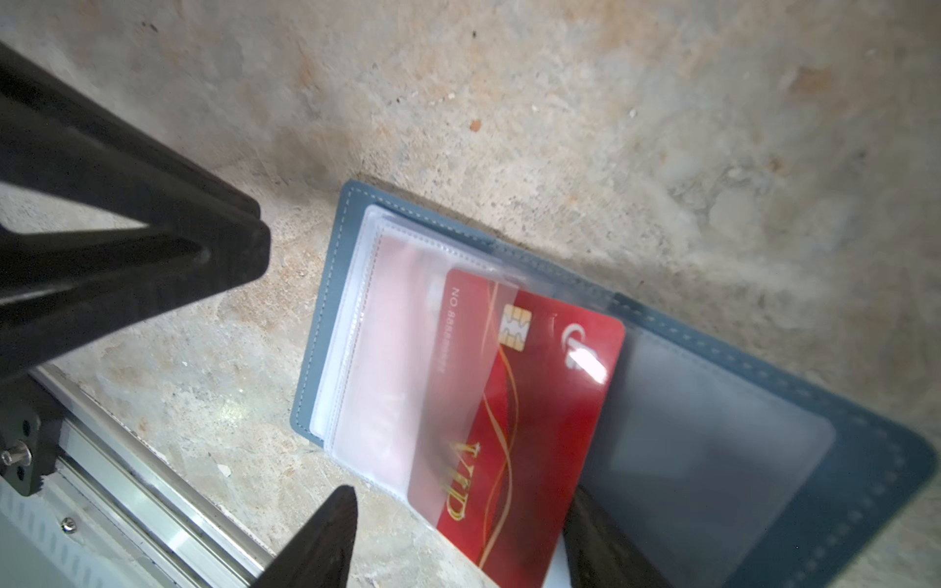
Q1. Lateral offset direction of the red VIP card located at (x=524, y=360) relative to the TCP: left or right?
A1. right

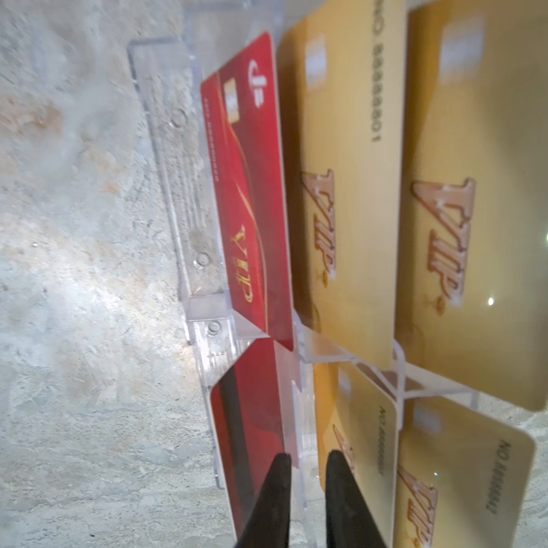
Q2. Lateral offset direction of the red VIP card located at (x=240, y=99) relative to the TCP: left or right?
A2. left

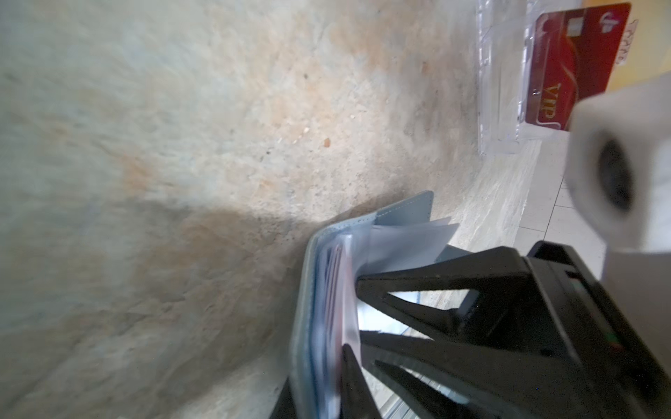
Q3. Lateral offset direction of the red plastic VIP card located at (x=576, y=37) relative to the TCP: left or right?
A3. right

